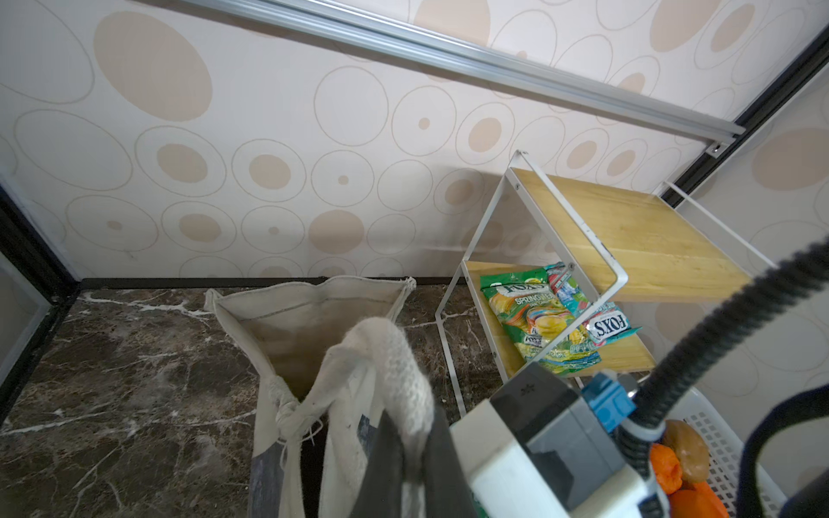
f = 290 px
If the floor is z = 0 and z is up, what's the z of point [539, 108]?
0.375m
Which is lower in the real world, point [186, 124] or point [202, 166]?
Point [202, 166]
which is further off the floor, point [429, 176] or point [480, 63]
Point [480, 63]
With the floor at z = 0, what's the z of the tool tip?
0.386m
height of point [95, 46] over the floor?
0.331m
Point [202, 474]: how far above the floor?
0.000m
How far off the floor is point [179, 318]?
0.000m
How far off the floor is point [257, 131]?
0.267m
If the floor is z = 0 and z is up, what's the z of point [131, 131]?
0.244m
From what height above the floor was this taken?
0.485m
